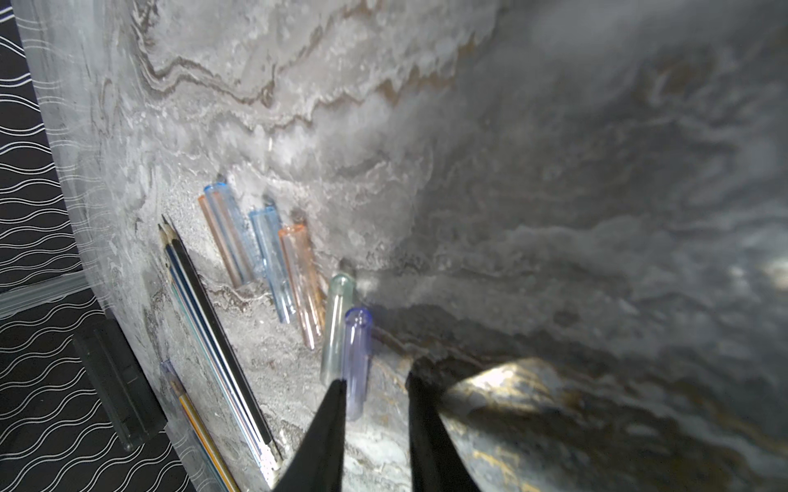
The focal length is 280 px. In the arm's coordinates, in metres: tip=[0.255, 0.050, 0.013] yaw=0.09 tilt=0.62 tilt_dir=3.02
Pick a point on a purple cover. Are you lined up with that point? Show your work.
Purple cover: pixel (357, 362)
Where the gripper would land if lowered straight down: (396, 381)
Error right in the picture ~ -0.016 m
Error up in the picture ~ 0.001 m
Picture right, in the arm's axes = (cos(yaw), sin(yaw)) = (cos(0.09), sin(0.09)) = (0.996, 0.090)
Picture up, in the arm's axes = (-sin(yaw), cos(yaw)) = (-0.090, 0.996)
Move = error right * picture right + error up * picture up = -0.016 * (0.996, 0.090) + 0.001 * (-0.090, 0.996) = (-0.016, 0.000) m
Goal = tip + move = (0.255, 0.050) + (-0.016, 0.000) = (0.239, 0.050) m
Distance to move = sqrt((-0.016)**2 + 0.000**2) = 0.016 m
Lined up (within 0.02 m)? 0.016 < 0.02, so yes
